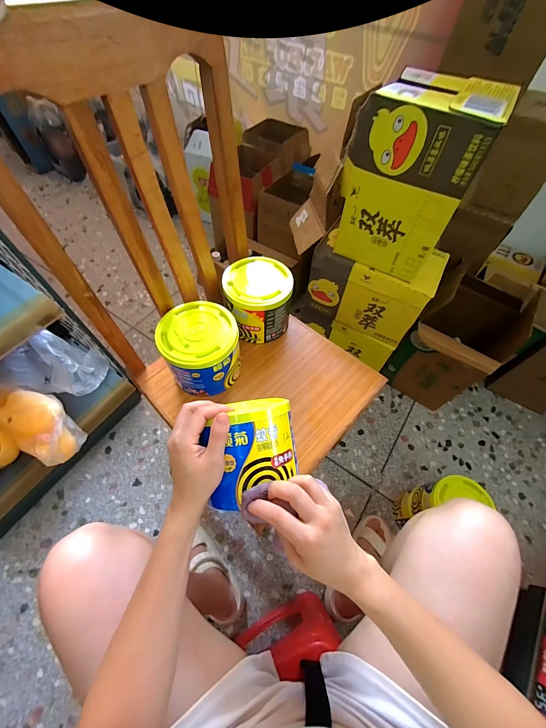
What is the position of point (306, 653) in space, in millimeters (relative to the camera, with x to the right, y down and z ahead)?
(60, 520, 522)

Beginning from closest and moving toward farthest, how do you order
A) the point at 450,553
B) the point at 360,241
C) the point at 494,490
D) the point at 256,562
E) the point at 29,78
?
the point at 29,78 → the point at 450,553 → the point at 360,241 → the point at 256,562 → the point at 494,490

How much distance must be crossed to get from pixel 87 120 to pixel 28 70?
5.5 centimetres

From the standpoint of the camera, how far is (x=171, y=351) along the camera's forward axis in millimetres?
467

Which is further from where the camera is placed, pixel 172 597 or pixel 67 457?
pixel 67 457

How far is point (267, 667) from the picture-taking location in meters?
0.48

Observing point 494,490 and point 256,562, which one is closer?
point 256,562

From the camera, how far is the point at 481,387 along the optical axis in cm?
107.5

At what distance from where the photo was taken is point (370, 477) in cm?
88.9

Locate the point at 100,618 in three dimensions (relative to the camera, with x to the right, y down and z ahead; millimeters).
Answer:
(-213, 314, 358)

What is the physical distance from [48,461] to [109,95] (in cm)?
68.8

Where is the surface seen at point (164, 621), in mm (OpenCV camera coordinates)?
(-114, 271, 305)

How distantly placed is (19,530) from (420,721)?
3.163 ft

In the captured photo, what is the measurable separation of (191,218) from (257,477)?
1.306 ft

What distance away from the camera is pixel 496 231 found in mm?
851

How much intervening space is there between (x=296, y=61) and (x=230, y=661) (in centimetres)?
162.9

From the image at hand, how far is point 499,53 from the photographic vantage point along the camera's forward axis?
61.6cm

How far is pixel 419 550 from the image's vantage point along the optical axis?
0.44 metres

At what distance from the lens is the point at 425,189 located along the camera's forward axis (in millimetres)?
548

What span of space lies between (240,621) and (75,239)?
1.69 meters

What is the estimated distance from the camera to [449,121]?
463 mm

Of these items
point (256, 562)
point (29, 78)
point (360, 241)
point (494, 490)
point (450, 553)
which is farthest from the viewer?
point (494, 490)
